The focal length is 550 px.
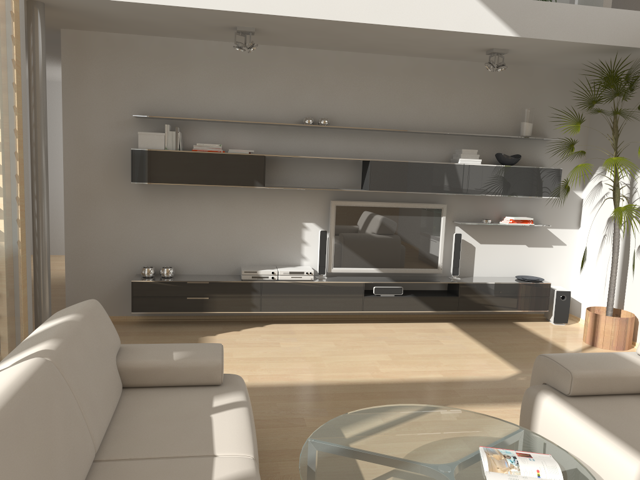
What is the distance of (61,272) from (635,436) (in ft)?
23.2

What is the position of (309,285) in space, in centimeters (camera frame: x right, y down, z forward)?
(-10, 45, 539)

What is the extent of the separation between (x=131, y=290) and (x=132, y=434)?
297cm

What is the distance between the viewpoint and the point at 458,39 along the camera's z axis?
15.6ft

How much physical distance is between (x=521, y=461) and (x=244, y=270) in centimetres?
345

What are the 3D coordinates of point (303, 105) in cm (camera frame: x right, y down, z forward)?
(-16, -132, 544)

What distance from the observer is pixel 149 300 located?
5.14 m

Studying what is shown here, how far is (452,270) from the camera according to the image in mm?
5812

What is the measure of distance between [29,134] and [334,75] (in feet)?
18.2

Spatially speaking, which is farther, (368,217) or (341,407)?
(368,217)

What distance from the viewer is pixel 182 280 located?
5169 millimetres

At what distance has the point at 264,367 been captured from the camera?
14.2ft

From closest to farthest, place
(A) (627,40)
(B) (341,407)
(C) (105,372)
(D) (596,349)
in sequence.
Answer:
(C) (105,372) < (B) (341,407) < (A) (627,40) < (D) (596,349)

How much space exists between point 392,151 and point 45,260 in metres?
3.35

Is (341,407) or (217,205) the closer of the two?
(341,407)

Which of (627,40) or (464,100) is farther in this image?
(464,100)

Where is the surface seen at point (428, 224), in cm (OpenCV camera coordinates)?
(112, -16, 574)

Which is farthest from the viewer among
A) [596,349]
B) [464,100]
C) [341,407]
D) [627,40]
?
[464,100]

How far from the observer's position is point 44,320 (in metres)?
4.42

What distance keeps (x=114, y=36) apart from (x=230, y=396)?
379 cm

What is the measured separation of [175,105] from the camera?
5.23m

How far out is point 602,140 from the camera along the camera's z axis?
5.79m

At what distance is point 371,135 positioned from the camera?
5596 mm
